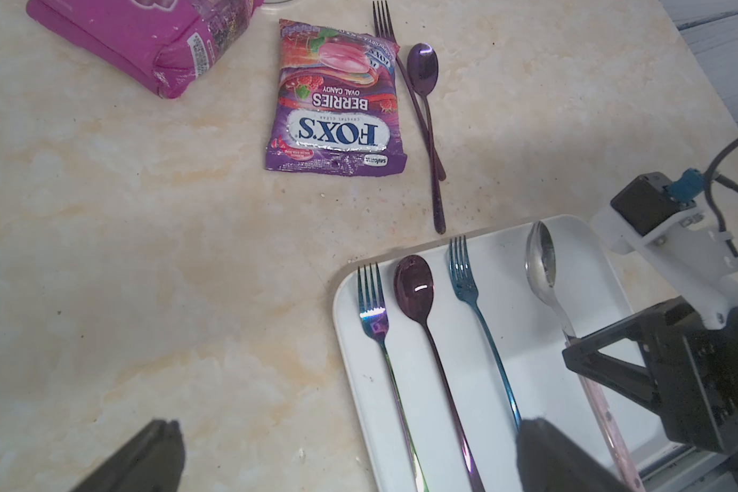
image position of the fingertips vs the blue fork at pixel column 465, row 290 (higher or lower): lower
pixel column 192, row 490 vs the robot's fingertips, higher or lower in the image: lower
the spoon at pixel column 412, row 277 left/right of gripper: right
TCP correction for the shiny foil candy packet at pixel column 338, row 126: 5 mm to the right, 12 mm up
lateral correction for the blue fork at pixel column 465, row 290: right
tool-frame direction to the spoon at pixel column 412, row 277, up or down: down
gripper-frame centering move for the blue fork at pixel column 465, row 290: 120 mm to the right, 113 mm down
